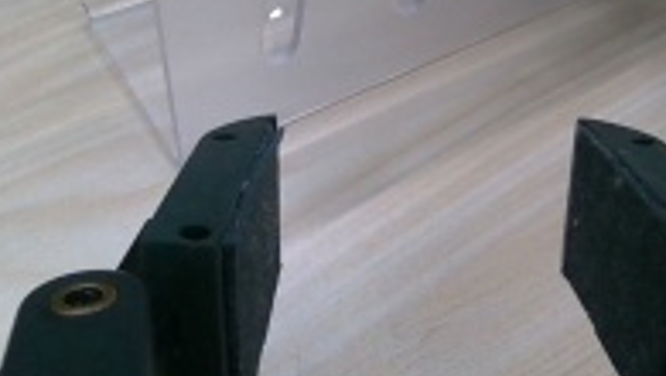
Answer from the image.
(1) Now find how far the spot at pixel column 138, row 87 is from the spot at pixel column 428, row 230.
A: 9.0cm
B: 4.3cm
Solution: A: 9.0cm
(2) How far is the spot at pixel column 76, row 261 to the spot at pixel column 524, row 124?
A: 24.9cm
B: 6.3cm
C: 12.5cm
Solution: C: 12.5cm
(3) Taking depth into account, what's the distance between the spot at pixel column 220, row 158 and the spot at pixel column 288, row 295?
A: 2.1cm
B: 4.2cm
C: 8.2cm
D: 1.1cm
Solution: C: 8.2cm
(4) So how far away from us is the spot at pixel column 76, row 261 in this picture?
A: 17.9cm
B: 37.2cm
Solution: A: 17.9cm
(5) Give me the depth of the spot at pixel column 524, row 124.
A: 42.7cm
B: 21.2cm
Solution: B: 21.2cm
(6) Can you tell me whether the spot at pixel column 428, row 230 or the spot at pixel column 220, row 158 is closer to the camera?
A: the spot at pixel column 428, row 230
B: the spot at pixel column 220, row 158
Solution: B: the spot at pixel column 220, row 158
(7) nearer the camera? the spot at pixel column 288, row 295 or the spot at pixel column 151, row 107
A: the spot at pixel column 151, row 107
B: the spot at pixel column 288, row 295
Solution: B: the spot at pixel column 288, row 295
